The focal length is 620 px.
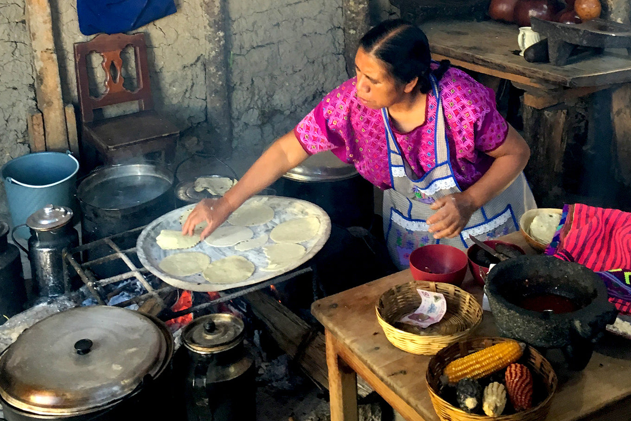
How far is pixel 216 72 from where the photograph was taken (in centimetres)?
506

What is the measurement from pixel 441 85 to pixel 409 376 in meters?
1.38

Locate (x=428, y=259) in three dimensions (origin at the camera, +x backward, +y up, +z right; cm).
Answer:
(-207, -16, 38)

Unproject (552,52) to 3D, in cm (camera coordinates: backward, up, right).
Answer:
(-433, 110, 165)

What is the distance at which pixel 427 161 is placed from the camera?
109 inches

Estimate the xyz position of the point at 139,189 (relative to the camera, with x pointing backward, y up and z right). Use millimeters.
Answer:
(-3985, 135, -1129)

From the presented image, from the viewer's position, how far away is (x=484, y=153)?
2764mm

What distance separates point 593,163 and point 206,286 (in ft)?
14.1

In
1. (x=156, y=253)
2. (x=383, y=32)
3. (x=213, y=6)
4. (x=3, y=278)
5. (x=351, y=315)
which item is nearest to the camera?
(x=351, y=315)

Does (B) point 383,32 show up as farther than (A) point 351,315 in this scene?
Yes

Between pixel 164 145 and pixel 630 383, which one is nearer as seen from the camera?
pixel 630 383

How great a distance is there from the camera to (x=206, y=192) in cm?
364

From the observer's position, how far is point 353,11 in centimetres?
546

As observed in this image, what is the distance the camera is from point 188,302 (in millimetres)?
3179

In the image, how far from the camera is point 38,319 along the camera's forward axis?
309 cm

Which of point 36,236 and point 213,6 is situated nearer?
point 36,236

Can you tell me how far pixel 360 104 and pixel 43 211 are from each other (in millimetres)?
1787

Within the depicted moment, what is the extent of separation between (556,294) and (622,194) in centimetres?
403

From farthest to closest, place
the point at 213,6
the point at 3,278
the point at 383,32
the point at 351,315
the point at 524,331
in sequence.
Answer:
the point at 213,6 > the point at 3,278 > the point at 383,32 > the point at 351,315 > the point at 524,331

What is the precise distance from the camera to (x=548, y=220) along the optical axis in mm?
2253

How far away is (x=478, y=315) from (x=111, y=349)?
4.14 ft

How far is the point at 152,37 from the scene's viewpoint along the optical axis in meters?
4.71

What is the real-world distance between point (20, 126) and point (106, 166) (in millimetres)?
994
